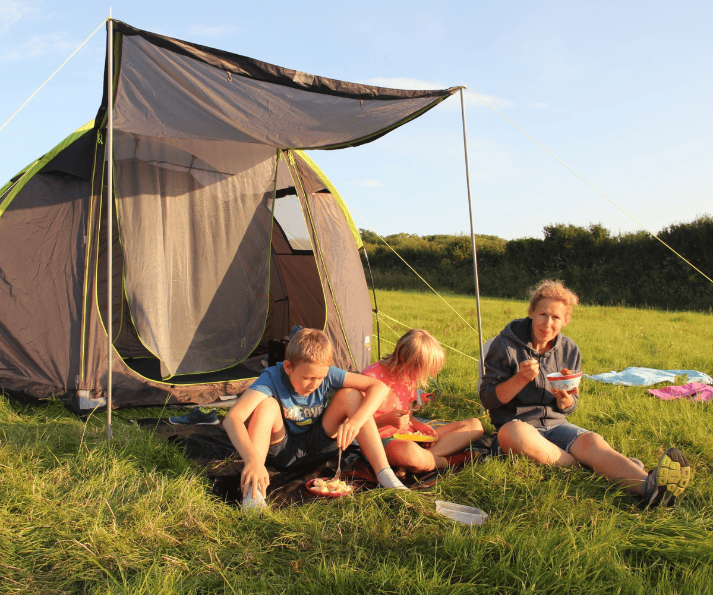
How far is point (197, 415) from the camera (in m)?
3.15
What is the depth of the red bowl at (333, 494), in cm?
212.5
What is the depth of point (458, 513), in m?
1.93
